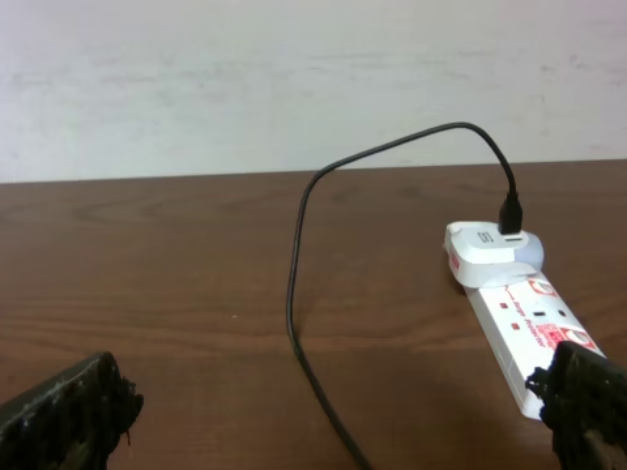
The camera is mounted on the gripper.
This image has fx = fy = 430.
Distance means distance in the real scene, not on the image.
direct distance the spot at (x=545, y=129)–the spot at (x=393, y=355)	46 centimetres
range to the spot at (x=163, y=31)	54 centimetres
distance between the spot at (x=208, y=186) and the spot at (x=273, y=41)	21 centimetres
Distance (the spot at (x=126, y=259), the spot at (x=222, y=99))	26 centimetres
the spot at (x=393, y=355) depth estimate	31 centimetres
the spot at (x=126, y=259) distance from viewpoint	45 centimetres
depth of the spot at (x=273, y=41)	54 centimetres
